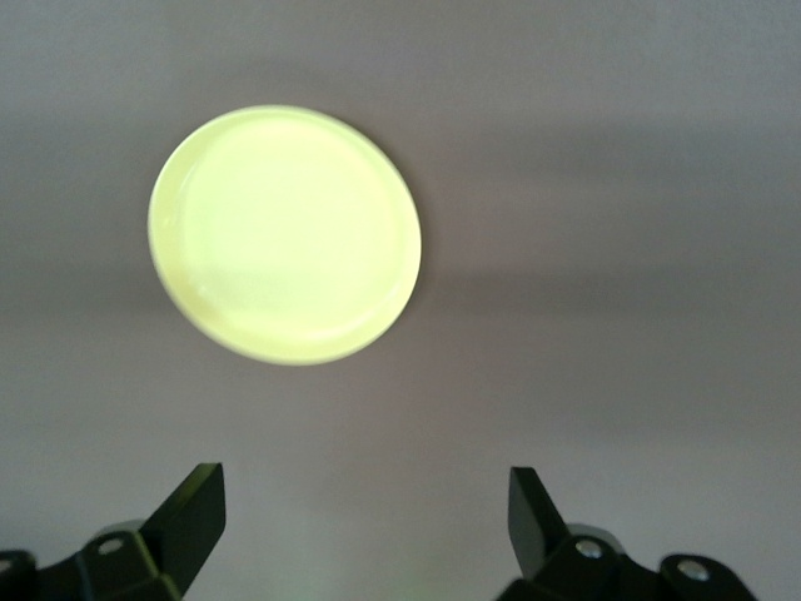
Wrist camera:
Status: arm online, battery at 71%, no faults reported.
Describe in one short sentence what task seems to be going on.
A gripper seems to be positioned to reach for a plate.
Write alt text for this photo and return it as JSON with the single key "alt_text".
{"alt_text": "A pale yellow-green plate on a plain grey surface, with two black gripper fingers at the bottom of the view."}
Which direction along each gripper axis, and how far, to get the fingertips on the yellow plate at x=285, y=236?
7.1 cm to the left, 8.5 cm up and 19.2 cm forward
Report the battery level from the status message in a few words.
71%
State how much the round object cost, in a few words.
Can't tell from the photo.
